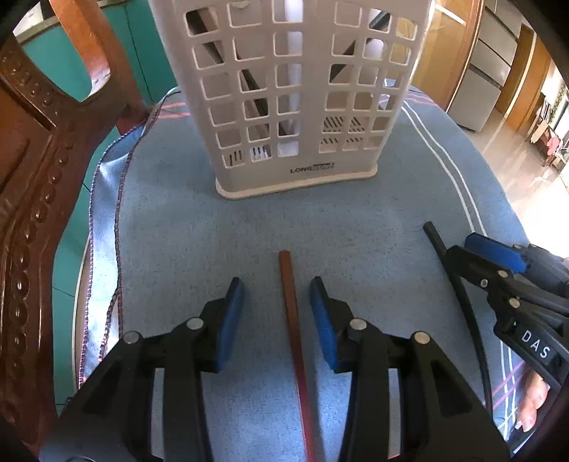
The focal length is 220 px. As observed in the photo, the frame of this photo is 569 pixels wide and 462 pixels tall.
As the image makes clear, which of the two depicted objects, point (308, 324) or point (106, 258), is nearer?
point (308, 324)

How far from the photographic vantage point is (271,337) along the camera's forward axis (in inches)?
4.28

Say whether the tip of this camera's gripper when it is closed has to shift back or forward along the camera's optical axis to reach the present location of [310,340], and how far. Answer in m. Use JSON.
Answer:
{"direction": "back", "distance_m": 0.023}

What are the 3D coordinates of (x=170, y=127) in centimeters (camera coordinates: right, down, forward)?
(-9.8, -9.4, 17.0)

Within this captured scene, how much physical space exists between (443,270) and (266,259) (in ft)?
0.412

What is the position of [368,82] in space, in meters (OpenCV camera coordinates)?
(0.051, -0.080, 0.091)

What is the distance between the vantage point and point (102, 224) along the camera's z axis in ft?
0.471

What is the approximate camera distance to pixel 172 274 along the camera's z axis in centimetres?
12.1

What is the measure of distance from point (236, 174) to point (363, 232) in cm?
9.4

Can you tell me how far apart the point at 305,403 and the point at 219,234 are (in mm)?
116

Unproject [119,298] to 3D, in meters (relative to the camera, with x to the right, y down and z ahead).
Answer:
(-0.092, 0.040, 0.099)

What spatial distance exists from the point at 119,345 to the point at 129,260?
67 millimetres

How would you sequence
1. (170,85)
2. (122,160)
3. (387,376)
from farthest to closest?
(170,85), (122,160), (387,376)

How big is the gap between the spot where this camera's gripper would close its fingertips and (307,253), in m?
0.028

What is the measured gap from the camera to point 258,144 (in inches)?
4.73

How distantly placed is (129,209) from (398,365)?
17.1 centimetres

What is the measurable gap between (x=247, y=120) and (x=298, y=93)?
0.030 meters

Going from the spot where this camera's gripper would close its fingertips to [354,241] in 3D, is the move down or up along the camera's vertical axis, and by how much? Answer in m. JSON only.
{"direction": "up", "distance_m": 0.027}

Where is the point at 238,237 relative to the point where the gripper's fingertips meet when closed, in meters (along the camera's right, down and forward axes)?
(-0.024, -0.030, 0.009)

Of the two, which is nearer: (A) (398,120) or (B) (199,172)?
(B) (199,172)

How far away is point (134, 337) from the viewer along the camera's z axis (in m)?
0.066

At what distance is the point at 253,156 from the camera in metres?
0.130

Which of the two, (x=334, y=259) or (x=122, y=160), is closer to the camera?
(x=334, y=259)

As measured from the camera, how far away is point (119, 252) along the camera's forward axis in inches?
4.42

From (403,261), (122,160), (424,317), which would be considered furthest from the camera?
(122,160)

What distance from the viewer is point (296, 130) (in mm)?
117

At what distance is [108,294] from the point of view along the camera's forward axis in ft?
0.392
